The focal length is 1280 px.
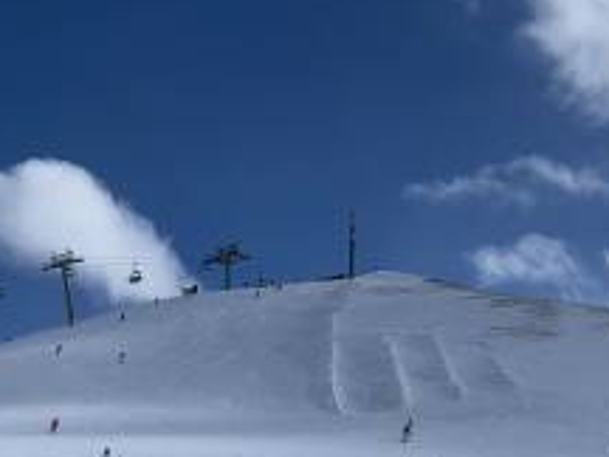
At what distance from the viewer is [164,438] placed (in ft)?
199

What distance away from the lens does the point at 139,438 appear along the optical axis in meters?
60.6

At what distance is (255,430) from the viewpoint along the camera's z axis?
2692 inches

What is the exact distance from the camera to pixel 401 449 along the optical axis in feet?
191

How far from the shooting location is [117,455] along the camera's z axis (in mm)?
50621
